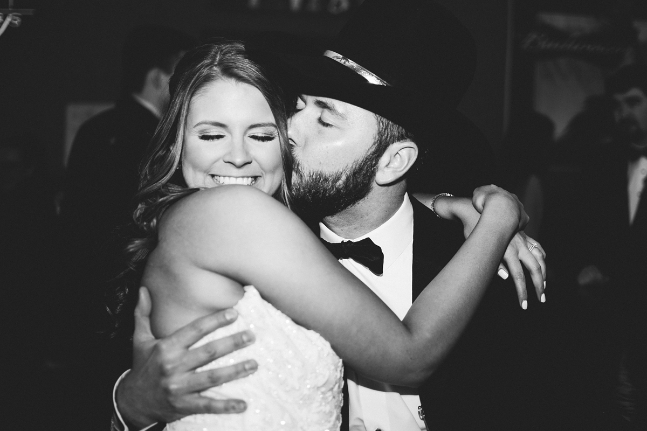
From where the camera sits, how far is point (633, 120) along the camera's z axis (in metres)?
4.15

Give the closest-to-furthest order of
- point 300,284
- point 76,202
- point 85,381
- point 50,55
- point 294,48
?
point 300,284, point 294,48, point 76,202, point 85,381, point 50,55

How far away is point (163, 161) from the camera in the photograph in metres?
1.78

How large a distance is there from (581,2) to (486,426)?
618cm

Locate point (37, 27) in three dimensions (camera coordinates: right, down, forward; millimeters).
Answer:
(-2891, -1899, 5340)

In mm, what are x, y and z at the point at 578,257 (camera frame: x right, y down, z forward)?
(1944, 322, 4023)

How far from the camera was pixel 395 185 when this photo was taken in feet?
6.54

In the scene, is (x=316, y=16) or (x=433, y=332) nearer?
(x=433, y=332)

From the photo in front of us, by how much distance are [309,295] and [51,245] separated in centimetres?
325

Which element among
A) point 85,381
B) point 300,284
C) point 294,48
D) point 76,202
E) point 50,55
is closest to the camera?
point 300,284

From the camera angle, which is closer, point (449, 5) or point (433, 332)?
point (433, 332)

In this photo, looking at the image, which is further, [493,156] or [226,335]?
[493,156]

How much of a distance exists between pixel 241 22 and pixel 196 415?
4.98 m

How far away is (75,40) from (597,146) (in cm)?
501

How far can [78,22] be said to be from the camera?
5.38m

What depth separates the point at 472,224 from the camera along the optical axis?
1894mm

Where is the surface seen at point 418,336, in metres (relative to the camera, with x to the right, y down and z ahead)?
(0.25, 0.32, 1.38)

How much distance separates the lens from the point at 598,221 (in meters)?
3.90

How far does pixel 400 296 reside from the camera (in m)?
1.93

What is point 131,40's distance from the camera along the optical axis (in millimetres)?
3586

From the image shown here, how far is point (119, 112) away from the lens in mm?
3260

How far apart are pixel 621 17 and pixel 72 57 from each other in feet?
20.6

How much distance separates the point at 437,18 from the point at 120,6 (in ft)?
15.3
